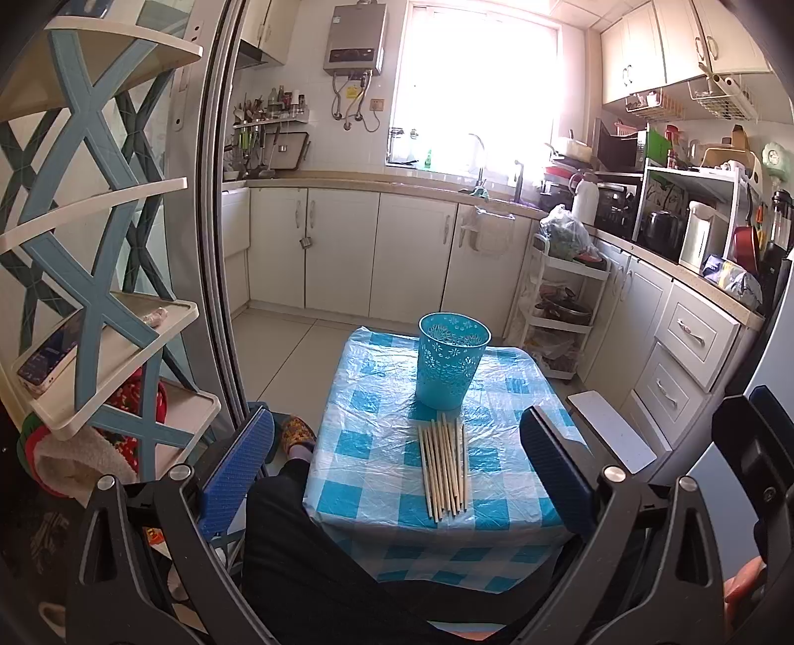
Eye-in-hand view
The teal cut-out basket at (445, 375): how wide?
0.111 m.
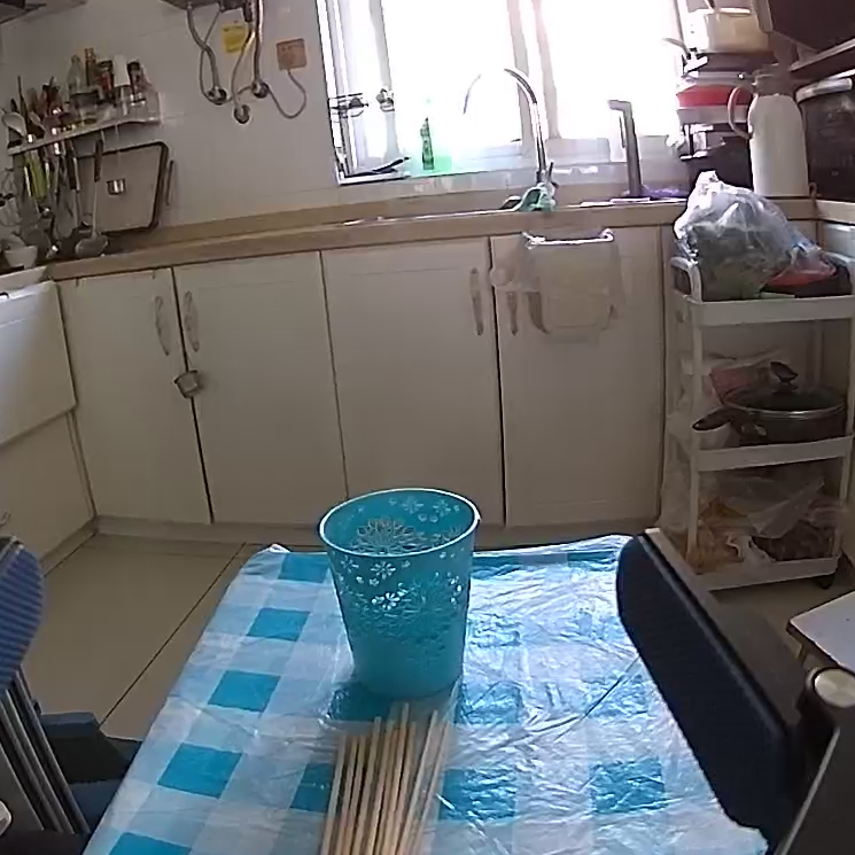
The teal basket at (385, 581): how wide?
0.109 m.
